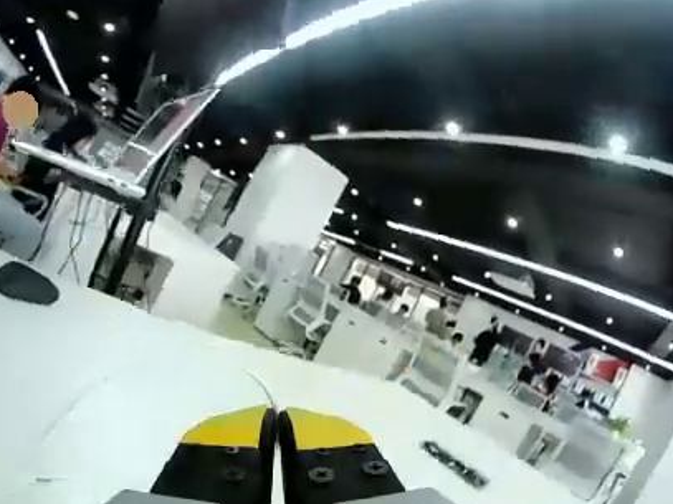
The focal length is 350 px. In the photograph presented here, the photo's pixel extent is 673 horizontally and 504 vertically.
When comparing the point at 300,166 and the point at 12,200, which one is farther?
the point at 300,166

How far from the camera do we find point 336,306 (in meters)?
3.296

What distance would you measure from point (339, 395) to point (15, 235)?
1.671 metres

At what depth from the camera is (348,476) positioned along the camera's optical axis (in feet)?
0.232

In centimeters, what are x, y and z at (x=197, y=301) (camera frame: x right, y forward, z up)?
(-83.4, 198.6, -30.2)

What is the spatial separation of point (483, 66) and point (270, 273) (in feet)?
10.378

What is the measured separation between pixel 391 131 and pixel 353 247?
82.09 inches

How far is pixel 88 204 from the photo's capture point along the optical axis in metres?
1.426

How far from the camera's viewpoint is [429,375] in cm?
228.8

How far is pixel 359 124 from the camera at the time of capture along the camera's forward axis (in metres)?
3.849

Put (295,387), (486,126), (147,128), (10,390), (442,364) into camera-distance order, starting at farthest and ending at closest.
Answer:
(486,126)
(442,364)
(147,128)
(295,387)
(10,390)

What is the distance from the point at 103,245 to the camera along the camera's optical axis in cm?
139.5

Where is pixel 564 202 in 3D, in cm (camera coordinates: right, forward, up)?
(239.3, 304.8, 51.0)

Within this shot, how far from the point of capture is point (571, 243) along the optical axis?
3.547m

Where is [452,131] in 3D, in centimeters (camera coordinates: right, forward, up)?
(111.7, 303.8, 111.7)

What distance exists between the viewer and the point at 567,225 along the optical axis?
3318 mm

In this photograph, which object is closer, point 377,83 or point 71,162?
point 71,162

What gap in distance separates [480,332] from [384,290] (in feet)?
5.001

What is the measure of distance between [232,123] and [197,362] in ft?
15.881

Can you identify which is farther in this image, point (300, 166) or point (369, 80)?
point (300, 166)

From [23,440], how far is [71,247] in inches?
65.32

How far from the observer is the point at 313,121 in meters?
4.252

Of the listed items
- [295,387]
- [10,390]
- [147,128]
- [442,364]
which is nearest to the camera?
[10,390]
